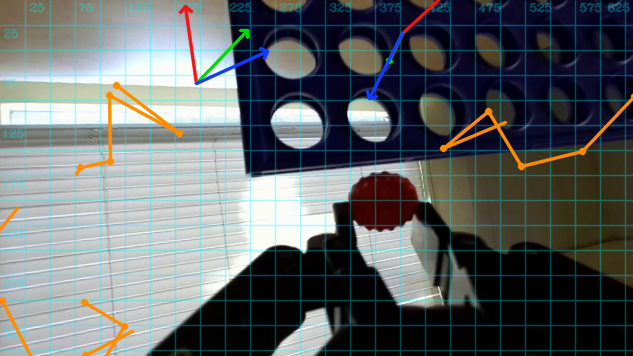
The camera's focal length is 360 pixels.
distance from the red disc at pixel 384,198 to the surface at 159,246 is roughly 610 millimeters
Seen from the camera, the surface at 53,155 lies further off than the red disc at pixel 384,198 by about 463 millimeters.
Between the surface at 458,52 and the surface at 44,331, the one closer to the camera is the surface at 458,52.
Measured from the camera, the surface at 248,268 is 112 millimeters away.
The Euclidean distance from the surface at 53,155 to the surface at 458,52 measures 681 millimeters.
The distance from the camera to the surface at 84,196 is 629 millimeters.
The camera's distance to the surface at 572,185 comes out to 1038 millimeters.
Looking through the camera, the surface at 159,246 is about 665 millimeters away.
